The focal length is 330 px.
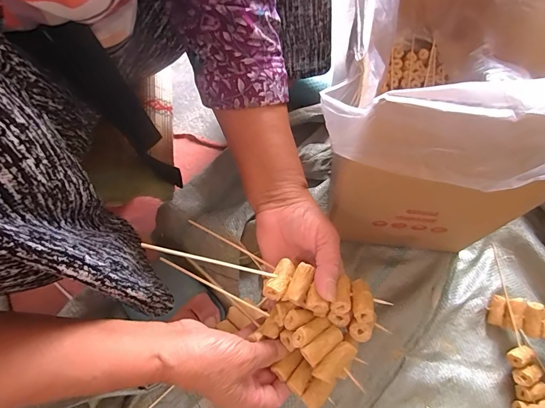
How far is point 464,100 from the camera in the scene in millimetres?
174

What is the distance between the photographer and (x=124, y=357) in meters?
0.249

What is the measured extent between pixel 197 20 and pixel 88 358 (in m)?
0.295

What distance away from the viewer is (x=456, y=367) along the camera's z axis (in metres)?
0.398

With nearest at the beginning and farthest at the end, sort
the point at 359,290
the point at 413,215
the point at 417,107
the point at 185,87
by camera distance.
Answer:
the point at 417,107
the point at 359,290
the point at 413,215
the point at 185,87

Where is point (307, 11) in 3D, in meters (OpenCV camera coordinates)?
(0.050, -0.265, 0.474)

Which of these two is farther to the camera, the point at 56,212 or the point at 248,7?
the point at 248,7

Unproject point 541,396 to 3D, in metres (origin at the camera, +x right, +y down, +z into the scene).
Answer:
(0.311, 0.222, 0.356)

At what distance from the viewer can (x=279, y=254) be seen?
33.6 centimetres

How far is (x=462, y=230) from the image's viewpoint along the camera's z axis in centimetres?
39.8

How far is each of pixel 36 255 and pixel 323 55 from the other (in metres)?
0.478

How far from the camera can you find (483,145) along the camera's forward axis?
17.2 centimetres

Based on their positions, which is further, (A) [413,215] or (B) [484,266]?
(B) [484,266]

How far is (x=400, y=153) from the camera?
8.15 inches

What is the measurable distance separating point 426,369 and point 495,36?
411mm

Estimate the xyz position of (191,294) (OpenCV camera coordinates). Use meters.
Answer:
(-0.106, 0.121, 0.439)

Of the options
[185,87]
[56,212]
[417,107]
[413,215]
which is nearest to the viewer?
[417,107]

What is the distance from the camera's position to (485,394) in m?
0.379

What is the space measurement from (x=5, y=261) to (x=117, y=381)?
0.114m

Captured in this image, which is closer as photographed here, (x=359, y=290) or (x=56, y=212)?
(x=56, y=212)

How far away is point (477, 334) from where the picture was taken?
0.415m

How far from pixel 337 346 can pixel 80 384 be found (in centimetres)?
19.8

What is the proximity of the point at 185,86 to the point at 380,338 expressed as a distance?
0.573 meters
